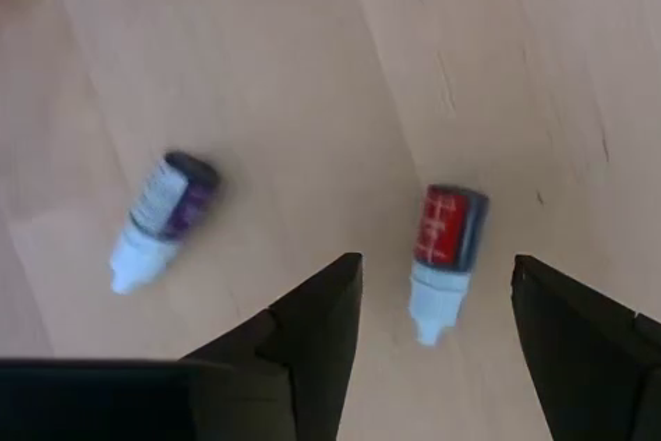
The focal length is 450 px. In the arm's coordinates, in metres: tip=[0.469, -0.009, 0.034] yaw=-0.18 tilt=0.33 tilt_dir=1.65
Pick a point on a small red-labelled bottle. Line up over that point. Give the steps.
Small red-labelled bottle: at (455, 205)
Going straight down, the gripper lands at: (435, 256)
Gap right in the picture ~ 0.007 m
Gap up in the picture ~ 0.014 m
Picture right, in the arm's axes = (cos(yaw), sin(yaw)) = (cos(-0.18), sin(-0.18)) = (0.984, -0.179)
Picture up, in the arm's axes = (-sin(yaw), cos(yaw)) = (0.179, 0.984)
Move = gap right * picture right + gap up * picture up = 0.007 * (0.984, -0.179) + 0.014 * (0.179, 0.984) = (0.009, 0.013) m
Target = tip + move = (0.469, -0.009) + (0.009, 0.013) = (0.478, 0.004) m
Distance to move = sqrt(0.009**2 + 0.013**2) = 0.016 m
Lined up before moving (within 0.02 m)? 0.016 < 0.02, so yes
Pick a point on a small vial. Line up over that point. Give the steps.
Small vial: at (170, 205)
Going straight down, the gripper lands at: (435, 256)
Gap right in the picture ~ -0.081 m
Gap up in the picture ~ 0.015 m
Picture right, in the arm's axes = (cos(yaw), sin(yaw)) = (cos(-0.18), sin(-0.18)) = (0.984, -0.179)
Picture up, in the arm's axes = (-sin(yaw), cos(yaw)) = (0.179, 0.984)
Move = gap right * picture right + gap up * picture up = -0.081 * (0.984, -0.179) + 0.015 * (0.179, 0.984) = (-0.077, 0.029) m
Target = tip + move = (0.469, -0.009) + (-0.077, 0.029) = (0.392, 0.020) m
Distance to move = sqrt((-0.077)**2 + 0.029**2) = 0.082 m
Lined up before moving (within 0.02 m)? 0.082 >= 0.02, so no
